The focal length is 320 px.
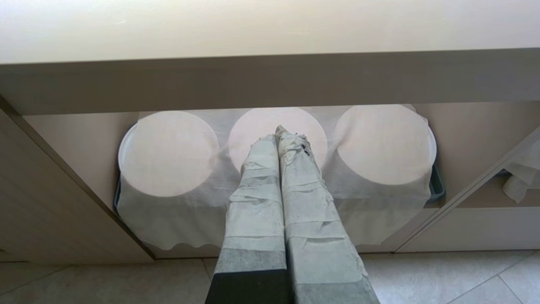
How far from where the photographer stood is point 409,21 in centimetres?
40.8

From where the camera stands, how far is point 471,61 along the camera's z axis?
40.0 centimetres

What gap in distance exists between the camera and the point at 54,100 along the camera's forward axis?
0.41 metres

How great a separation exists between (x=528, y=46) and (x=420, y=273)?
947 mm

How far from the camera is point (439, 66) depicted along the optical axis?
40.4 centimetres

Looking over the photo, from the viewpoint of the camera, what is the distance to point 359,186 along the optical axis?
0.77 meters

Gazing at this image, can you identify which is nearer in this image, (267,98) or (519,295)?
(267,98)

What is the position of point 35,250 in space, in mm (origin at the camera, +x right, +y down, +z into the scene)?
(-704, 295, 910)

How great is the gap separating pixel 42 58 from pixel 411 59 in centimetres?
42.6

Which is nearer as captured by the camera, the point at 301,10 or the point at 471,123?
the point at 301,10

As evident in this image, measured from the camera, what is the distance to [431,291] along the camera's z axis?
110.3 cm

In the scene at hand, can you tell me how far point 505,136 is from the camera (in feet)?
2.05

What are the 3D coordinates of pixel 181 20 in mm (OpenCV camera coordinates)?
(-110, -162, 397)

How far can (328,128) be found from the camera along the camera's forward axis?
32.97 inches

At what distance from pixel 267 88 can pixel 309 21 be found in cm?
9.5

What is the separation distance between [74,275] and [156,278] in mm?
291

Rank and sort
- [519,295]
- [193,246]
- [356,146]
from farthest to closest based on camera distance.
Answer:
[519,295]
[193,246]
[356,146]

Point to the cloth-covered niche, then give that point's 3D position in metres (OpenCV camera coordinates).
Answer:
(347, 197), at (0.182, 0.107, 0.769)
